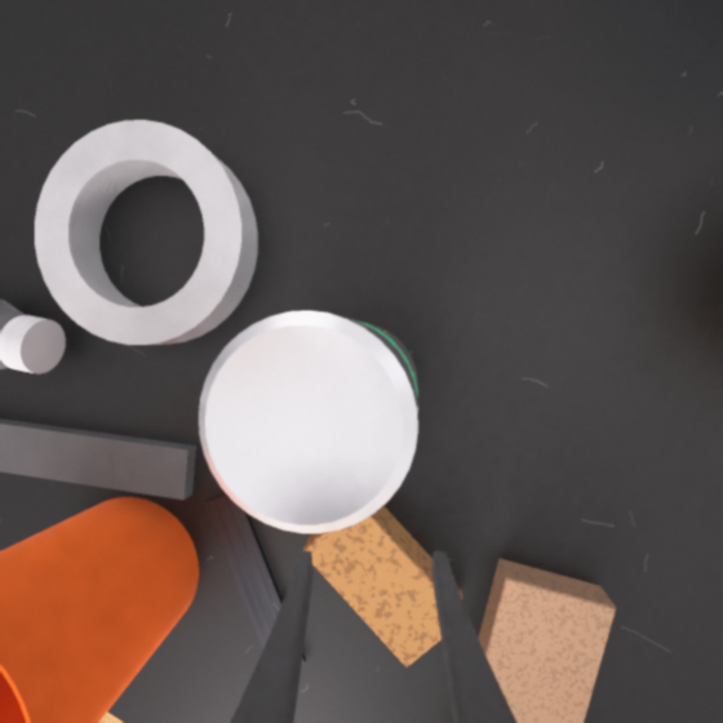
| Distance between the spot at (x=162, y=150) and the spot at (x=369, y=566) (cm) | 23.5 |
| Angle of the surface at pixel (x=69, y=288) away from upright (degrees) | 90 |
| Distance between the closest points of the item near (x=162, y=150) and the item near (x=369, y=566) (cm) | 12.1 |
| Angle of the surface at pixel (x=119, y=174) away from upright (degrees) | 0 |
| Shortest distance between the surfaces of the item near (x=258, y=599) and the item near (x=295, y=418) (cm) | 6.0 |
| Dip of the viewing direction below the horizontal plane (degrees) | 82 |
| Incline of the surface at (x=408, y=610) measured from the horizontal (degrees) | 0 |
